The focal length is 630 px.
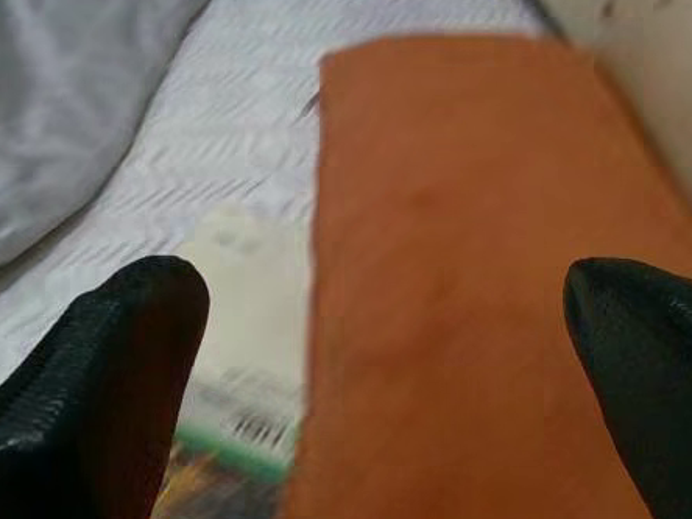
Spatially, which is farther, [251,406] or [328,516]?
[251,406]

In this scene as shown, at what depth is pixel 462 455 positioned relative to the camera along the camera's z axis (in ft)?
0.747

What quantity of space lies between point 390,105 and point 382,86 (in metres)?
0.033

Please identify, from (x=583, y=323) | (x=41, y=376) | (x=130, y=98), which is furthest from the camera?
(x=130, y=98)

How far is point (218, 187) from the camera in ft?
1.794

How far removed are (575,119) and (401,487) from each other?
0.868 feet

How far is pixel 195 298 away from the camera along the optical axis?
0.100 metres

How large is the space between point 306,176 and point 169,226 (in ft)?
0.400

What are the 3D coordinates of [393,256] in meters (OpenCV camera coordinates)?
(0.023, -0.001, 0.308)

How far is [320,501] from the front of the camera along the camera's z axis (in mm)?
235

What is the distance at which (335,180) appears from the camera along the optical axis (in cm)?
39.3

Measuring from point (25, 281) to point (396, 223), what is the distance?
0.316 meters

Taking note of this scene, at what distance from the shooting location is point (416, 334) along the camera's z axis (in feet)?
0.883

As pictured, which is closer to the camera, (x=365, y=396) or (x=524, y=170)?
(x=365, y=396)

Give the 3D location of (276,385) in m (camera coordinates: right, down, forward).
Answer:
(-0.042, 0.077, 0.386)

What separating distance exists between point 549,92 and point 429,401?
0.842 feet

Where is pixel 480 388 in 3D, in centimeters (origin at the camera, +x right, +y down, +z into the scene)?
(5.2, 5.0, 24.3)

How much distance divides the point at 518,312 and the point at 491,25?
54.7 cm

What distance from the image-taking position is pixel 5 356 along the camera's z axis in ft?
1.398

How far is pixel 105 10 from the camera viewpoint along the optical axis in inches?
31.18

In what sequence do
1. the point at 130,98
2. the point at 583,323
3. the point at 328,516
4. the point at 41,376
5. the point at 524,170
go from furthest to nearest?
the point at 130,98 > the point at 524,170 > the point at 328,516 > the point at 583,323 > the point at 41,376

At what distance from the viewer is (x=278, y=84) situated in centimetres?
67.2

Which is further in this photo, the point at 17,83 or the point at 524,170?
the point at 17,83
